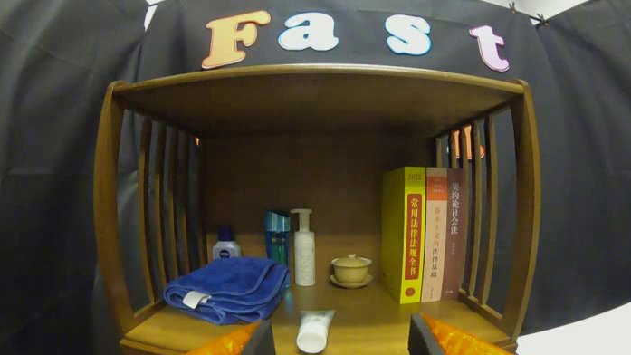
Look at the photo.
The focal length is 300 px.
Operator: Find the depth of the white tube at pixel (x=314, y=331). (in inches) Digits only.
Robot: 13.8
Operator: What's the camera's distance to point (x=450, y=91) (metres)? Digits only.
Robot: 0.411
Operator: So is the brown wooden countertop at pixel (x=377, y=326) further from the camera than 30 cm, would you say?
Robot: Yes
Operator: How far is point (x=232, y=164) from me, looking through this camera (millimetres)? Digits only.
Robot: 765
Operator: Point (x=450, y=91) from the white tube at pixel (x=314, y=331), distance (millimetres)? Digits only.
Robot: 452
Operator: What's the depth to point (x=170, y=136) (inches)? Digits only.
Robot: 23.5
